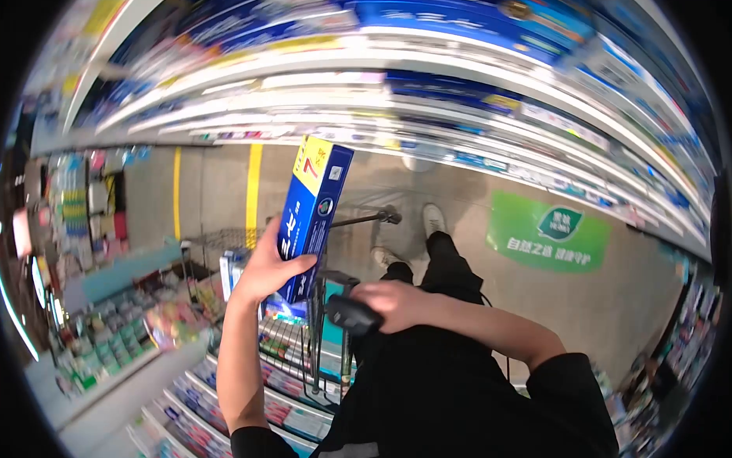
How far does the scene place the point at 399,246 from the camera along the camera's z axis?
53.37 inches

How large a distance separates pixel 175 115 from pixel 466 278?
1.058 meters

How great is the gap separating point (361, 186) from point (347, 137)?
422mm

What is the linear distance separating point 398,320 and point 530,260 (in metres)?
1.317

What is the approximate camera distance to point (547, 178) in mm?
839

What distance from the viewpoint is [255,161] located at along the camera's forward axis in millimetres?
1458

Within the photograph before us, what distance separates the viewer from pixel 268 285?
0.945 feet

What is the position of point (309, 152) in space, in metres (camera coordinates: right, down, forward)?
(-0.068, -0.093, 0.275)

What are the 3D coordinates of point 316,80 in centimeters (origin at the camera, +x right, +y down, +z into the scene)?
(-9.3, -28.0, 38.4)

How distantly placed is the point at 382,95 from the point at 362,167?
97.7 centimetres

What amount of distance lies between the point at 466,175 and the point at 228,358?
4.213 feet

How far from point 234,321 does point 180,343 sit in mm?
1292

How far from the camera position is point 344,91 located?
42.2 centimetres

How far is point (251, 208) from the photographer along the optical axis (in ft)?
5.073

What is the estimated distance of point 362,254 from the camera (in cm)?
145.4

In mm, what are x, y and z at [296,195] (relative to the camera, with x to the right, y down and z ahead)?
(-88, -43, 294)

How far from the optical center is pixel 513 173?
0.899 meters

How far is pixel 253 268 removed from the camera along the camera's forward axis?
28.7cm
